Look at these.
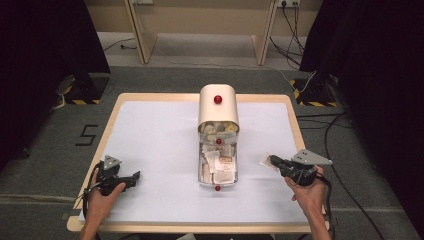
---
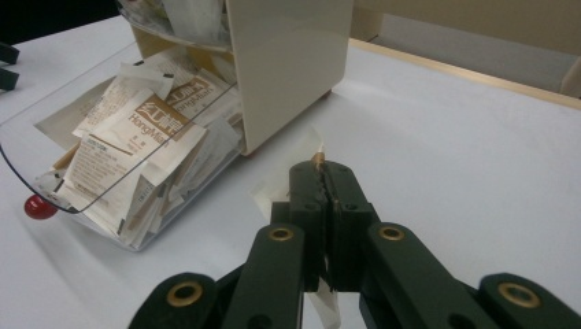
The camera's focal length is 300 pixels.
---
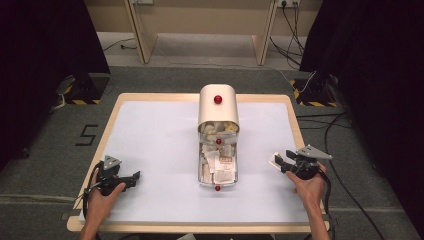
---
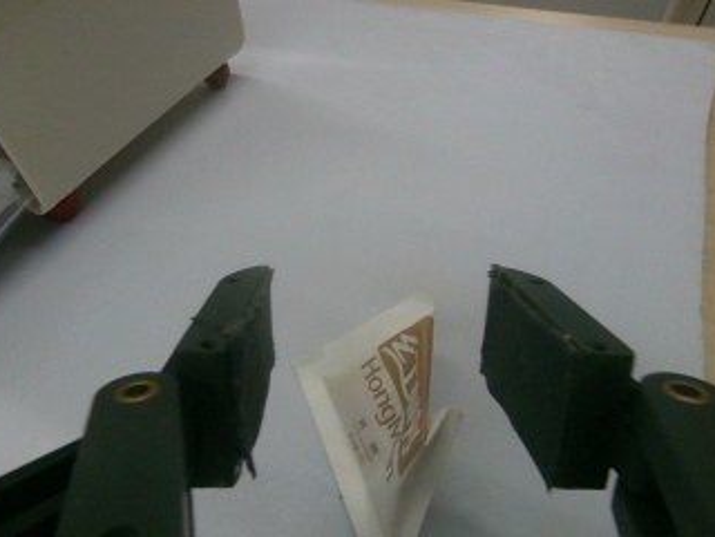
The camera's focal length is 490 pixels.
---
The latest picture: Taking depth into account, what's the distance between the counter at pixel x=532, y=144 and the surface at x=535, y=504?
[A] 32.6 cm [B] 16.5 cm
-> [B]
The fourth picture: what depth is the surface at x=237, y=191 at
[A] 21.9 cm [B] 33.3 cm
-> [A]
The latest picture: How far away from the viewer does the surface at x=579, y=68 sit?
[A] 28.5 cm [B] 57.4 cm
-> [A]
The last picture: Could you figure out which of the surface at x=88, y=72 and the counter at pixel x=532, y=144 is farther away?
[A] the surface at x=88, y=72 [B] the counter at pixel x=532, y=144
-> [B]
